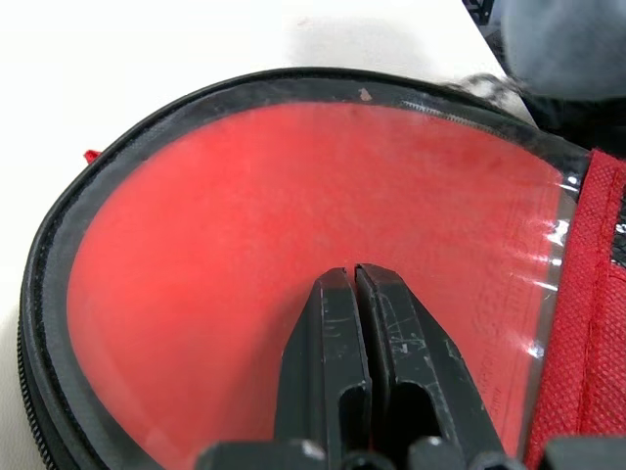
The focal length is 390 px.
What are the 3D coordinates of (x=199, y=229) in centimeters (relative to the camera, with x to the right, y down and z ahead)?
(-3.5, -0.2, 11.8)

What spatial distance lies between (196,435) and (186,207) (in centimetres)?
6.8

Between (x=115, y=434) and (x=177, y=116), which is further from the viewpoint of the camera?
(x=177, y=116)

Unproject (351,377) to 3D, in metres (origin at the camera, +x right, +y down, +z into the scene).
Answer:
(0.006, 0.022, 0.060)

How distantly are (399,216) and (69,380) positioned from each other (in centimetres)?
9.9

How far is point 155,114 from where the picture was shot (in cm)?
14.9

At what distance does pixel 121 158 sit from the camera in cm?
13.7

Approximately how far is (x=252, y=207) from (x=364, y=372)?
2.97 inches

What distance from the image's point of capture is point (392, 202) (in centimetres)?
12.8

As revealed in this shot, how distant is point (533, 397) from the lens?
8.9 centimetres

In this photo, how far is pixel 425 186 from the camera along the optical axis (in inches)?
5.21

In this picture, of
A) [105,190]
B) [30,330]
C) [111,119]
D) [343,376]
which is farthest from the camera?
[111,119]

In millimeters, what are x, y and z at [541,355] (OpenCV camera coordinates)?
(56, 29, 95)

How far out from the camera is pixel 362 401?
0.197 feet

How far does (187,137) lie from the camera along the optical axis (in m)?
0.144

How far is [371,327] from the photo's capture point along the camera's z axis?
7.1cm

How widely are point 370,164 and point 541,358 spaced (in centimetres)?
8.0

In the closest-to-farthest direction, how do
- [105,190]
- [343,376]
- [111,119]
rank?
[343,376], [105,190], [111,119]

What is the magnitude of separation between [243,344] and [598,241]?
0.107 meters

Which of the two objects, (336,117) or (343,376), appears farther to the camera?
(336,117)

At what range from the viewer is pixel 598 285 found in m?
0.104

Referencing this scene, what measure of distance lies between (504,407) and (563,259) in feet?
0.165

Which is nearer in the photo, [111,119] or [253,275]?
[253,275]
